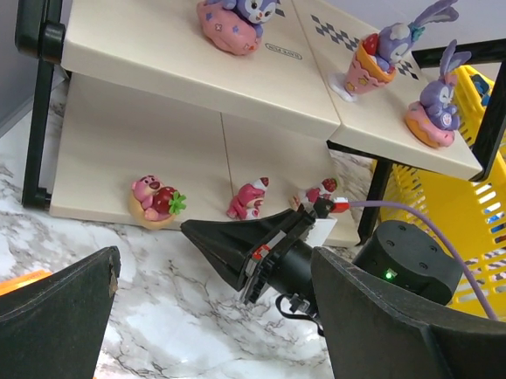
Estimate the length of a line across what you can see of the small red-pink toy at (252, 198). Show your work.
Real size ≈ 3.4 cm
Edges: (237, 194), (262, 202)
Apparent size = √((262 − 237)² + (202 − 194)²) = 26 px
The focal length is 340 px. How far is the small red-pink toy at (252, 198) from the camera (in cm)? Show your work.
Depth = focal length × real size / apparent size = 340 × 3.4 / 26 = 44.5 cm
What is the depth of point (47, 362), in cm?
9.3
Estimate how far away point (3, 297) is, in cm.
9.3
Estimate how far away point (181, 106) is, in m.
0.534
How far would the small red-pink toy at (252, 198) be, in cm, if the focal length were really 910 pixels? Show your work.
Depth = focal length × real size / apparent size = 910 × 3.4 / 26 = 119.0 cm
